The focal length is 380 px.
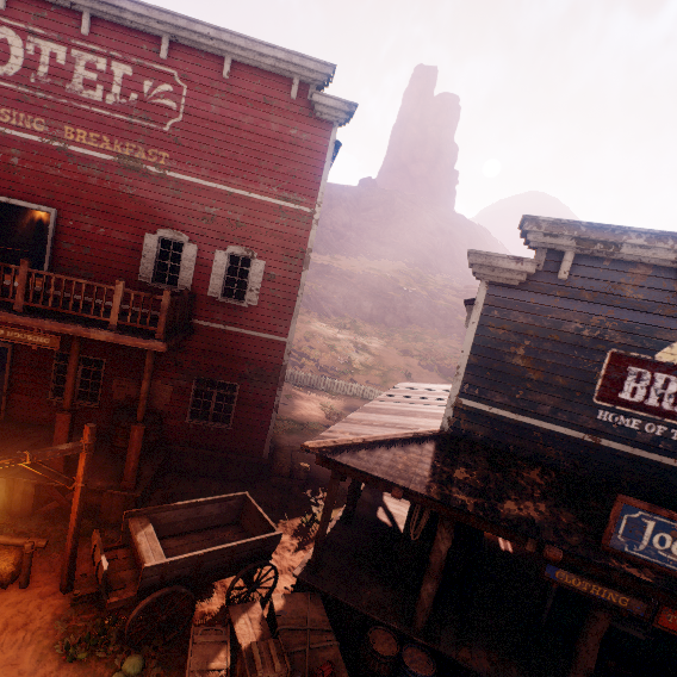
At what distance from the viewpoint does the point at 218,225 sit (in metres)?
11.2

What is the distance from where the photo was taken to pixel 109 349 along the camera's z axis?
11.1 metres

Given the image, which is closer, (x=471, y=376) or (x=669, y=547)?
(x=669, y=547)

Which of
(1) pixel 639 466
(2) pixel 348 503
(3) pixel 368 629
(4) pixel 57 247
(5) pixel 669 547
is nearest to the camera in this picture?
(5) pixel 669 547

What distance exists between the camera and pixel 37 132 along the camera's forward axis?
33.3 ft

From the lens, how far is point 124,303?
1104 centimetres

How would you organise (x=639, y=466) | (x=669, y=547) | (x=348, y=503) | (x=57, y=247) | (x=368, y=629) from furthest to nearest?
(x=57, y=247), (x=348, y=503), (x=639, y=466), (x=368, y=629), (x=669, y=547)

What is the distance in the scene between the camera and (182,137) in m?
10.8

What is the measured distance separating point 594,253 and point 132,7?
493 inches

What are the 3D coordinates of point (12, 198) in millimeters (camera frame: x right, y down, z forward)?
(-8973, -3842, 10216)

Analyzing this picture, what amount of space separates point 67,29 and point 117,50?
1.27 metres

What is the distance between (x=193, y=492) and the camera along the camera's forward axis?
36.9 feet

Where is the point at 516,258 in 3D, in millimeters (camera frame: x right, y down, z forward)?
(3436, -1553, 7605)

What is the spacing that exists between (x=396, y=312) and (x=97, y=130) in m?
41.0

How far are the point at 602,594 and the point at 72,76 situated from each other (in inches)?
634

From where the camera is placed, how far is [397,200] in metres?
75.1

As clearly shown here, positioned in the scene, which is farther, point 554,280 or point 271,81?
point 271,81

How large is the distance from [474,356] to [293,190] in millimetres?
7176

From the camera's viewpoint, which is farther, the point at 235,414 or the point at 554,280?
the point at 235,414

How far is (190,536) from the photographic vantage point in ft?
26.0

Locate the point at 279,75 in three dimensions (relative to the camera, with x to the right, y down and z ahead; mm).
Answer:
(-1705, -7456, 10993)

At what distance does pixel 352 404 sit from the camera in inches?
1018

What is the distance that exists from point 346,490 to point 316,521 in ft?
8.85
